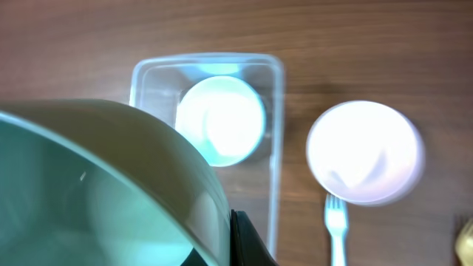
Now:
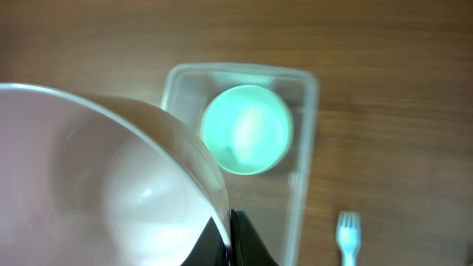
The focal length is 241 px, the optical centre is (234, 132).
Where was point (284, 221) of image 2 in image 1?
[268, 209]
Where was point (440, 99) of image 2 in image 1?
[413, 72]
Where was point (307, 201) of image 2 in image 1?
[290, 187]
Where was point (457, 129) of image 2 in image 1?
[432, 101]
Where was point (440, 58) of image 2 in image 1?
[411, 30]
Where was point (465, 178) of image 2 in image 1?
[442, 150]
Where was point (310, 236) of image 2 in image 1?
[295, 222]
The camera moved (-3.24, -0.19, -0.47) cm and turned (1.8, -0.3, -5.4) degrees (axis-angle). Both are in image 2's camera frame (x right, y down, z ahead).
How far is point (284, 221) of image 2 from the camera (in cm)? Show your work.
In image 1: (268, 209)
Lens distortion: small
Corrected for the turn = (268, 209) rotated by (-1.8, 0.3, 5.4) degrees = (262, 220)
Disparity in x = 262 - 284 = -22 px
Pixels from centre = 262 - 234 = 28 px
Depth = (focal length * move right - pixels from centre * move ahead) / disparity = (241 * (-3.24) - 28 * (-0.47)) / (-22) = (-780.84 - (-13.16)) / (-22) = -767.68 / (-22) = 34.9 cm
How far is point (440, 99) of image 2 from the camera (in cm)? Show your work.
In image 1: (413, 72)
Lens distortion: small
Corrected for the turn = (413, 72) rotated by (-1.8, 0.3, 5.4) degrees = (418, 97)
Disparity in x = 418 - 440 = -22 px
Pixels from centre = 418 - 234 = 184 px
Depth = (focal length * move right - pixels from centre * move ahead) / disparity = (241 * (-3.24) - 184 * (-0.47)) / (-22) = (-780.84 - (-86.48)) / (-22) = -694.36 / (-22) = 31.6 cm
